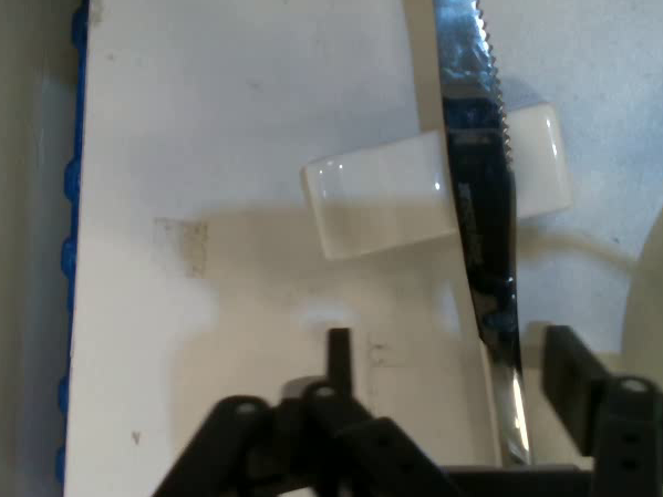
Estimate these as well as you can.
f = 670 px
(1) Compare the knife at (483,231) with the spot at (240,416): which one is closer to the camera?
Solution: The spot at (240,416)
(2) Which one is less deep in the scene, the spot at (172,447) or the spot at (473,72)?
Solution: The spot at (473,72)
(3) What is the distance between the knife at (483,231) and the spot at (183,237), measured point to point?
Solution: About 10.1 cm
(4) I'm checking: the spot at (199,0) further than 35 cm from the camera? Reply YES or NO.
Solution: NO
(5) Camera distance of the spot at (174,173)?
Solution: About 22.6 cm
(6) Give me the depth of the spot at (476,365).
Solution: About 21.5 cm
